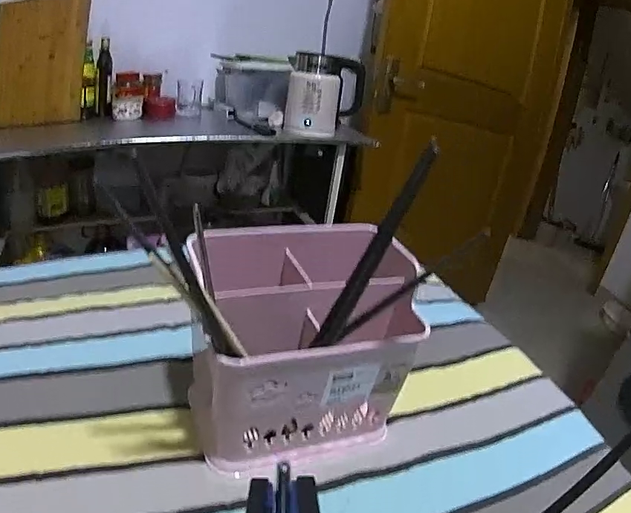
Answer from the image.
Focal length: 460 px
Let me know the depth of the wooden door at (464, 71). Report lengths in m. 1.43 metres
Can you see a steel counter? yep
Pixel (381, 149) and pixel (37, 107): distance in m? 1.10 metres
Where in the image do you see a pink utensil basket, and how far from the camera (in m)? (301, 398), 0.27 metres
